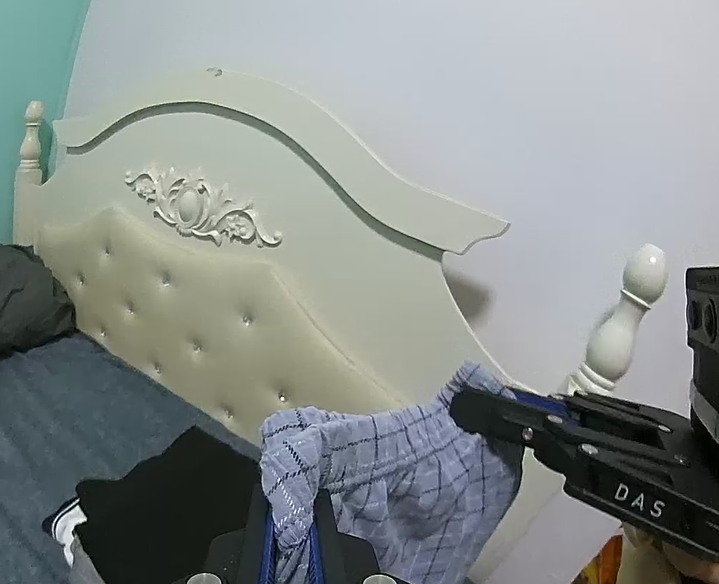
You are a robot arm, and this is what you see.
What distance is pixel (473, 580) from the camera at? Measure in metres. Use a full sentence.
Measured from the camera, pixel (473, 580) is 0.617m away.
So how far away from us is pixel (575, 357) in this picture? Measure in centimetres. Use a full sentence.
Along the camera's viewing axis, pixel (575, 357) is 60.9cm out.
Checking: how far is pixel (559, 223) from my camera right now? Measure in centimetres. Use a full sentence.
Pixel (559, 223) has a depth from the camera of 59.4cm.
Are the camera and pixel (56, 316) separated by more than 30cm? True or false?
True.
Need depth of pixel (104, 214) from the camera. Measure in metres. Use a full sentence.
The camera is separated from pixel (104, 214) by 0.807m.
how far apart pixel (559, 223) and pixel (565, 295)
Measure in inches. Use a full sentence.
distance from pixel (559, 223) to pixel (565, 295) is roughly 4.0in
